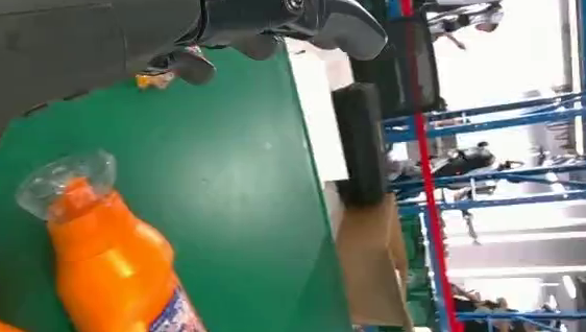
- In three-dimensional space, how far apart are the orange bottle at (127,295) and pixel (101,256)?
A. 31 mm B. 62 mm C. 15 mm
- A
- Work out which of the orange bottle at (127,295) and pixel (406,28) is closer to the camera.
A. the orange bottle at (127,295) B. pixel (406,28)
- A
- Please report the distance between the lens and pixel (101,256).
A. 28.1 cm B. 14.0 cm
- A
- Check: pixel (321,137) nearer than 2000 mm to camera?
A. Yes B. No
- A
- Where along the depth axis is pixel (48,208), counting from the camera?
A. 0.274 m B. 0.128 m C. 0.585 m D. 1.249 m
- A
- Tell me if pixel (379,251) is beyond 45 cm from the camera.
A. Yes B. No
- A
